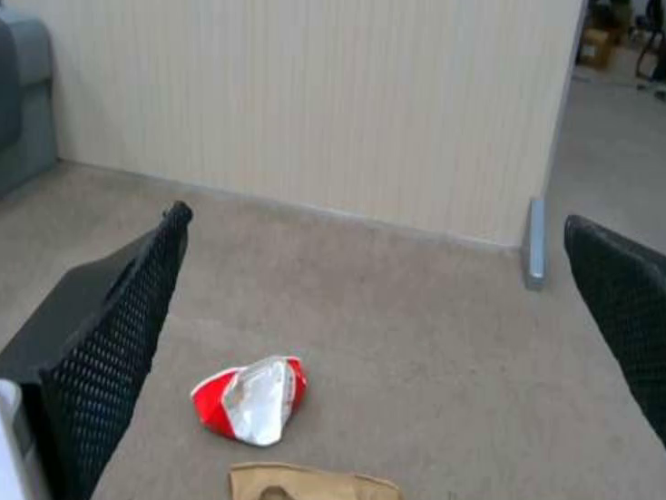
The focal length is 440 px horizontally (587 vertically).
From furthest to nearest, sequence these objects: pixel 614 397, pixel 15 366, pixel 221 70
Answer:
pixel 221 70 > pixel 614 397 > pixel 15 366

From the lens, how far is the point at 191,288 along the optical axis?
0.847 metres

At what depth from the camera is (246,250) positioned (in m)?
0.965

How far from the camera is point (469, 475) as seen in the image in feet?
1.927

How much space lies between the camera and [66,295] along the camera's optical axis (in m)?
0.094

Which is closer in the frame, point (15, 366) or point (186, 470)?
point (15, 366)

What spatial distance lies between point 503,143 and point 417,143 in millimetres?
193

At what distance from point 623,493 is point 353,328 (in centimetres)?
43.4

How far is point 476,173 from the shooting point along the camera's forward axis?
1033 millimetres

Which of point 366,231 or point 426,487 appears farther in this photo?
point 366,231

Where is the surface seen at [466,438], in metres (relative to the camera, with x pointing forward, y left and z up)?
(0.634, -0.192, -0.202)

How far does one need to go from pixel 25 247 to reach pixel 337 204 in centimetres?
66.6

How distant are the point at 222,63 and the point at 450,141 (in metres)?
0.551

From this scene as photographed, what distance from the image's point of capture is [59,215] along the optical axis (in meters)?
1.007

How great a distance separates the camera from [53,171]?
1.169m

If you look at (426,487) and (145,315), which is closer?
(145,315)

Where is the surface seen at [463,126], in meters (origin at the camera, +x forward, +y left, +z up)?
(1.005, -0.298, 0.212)

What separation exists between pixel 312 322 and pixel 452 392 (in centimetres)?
25.7

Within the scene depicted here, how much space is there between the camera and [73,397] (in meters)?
0.080

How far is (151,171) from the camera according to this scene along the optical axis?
117.4 cm

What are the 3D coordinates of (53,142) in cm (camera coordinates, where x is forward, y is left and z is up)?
(116.8, 72.7, 21.1)

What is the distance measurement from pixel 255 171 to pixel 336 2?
1.194ft

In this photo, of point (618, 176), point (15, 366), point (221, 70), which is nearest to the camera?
point (15, 366)
